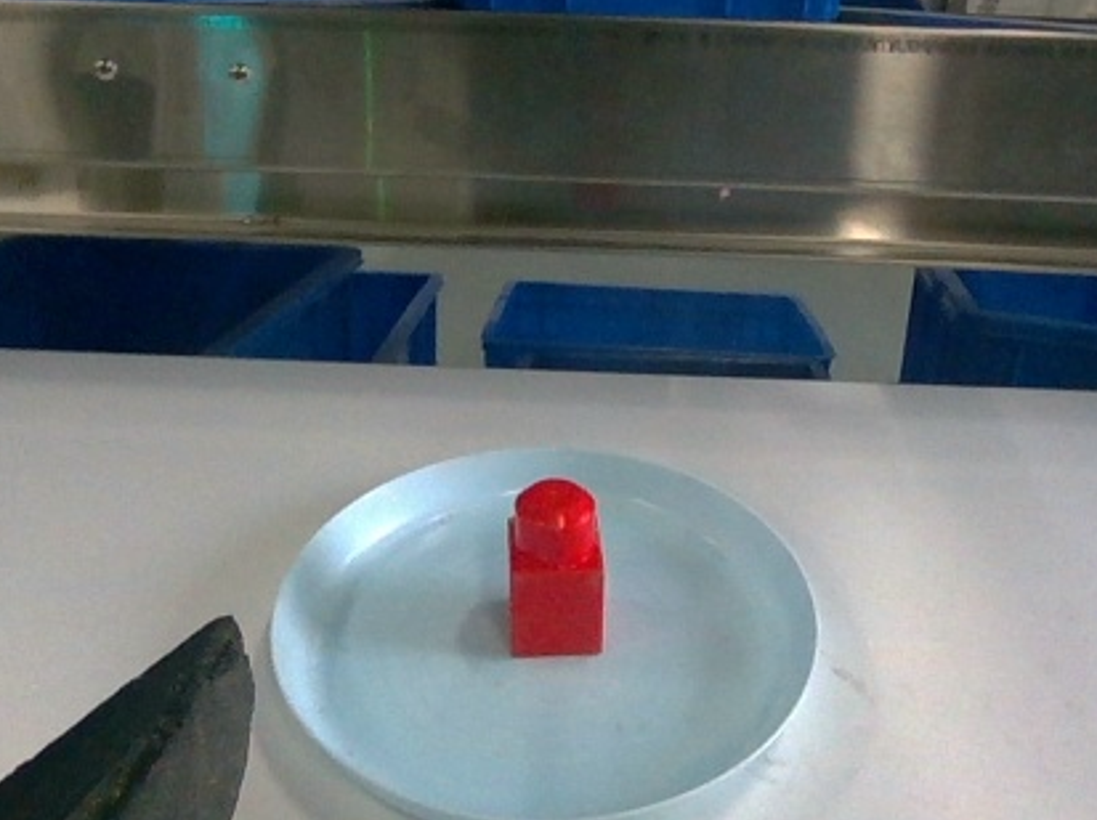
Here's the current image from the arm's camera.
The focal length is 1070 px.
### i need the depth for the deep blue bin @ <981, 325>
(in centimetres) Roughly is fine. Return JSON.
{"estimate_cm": 78}

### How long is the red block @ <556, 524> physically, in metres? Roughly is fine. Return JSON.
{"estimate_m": 0.06}

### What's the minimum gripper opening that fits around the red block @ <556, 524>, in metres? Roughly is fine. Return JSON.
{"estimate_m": 0.03}

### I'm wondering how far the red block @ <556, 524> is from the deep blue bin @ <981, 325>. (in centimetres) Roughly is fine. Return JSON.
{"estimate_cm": 53}

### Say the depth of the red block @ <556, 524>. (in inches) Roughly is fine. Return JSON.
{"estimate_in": 14}

